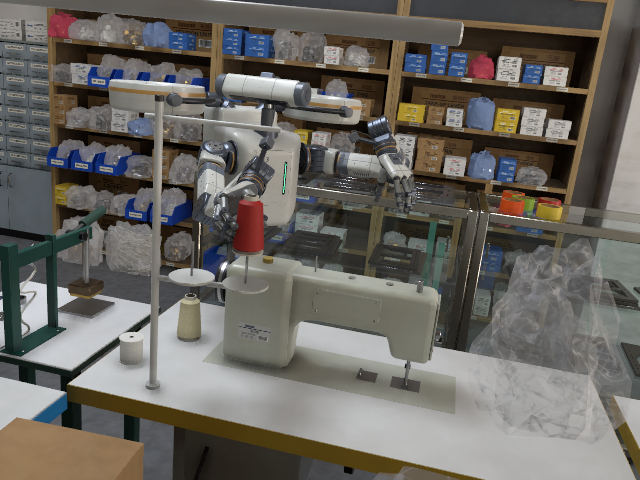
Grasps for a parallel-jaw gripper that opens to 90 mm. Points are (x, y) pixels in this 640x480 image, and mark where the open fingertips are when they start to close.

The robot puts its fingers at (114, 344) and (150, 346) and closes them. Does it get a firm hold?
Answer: Yes

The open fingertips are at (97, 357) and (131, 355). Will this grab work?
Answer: No

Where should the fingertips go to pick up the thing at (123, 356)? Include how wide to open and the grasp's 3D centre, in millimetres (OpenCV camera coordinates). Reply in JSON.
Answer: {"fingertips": [[114, 349], [148, 347]], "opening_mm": 75, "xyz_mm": [-449, 259, 1392]}

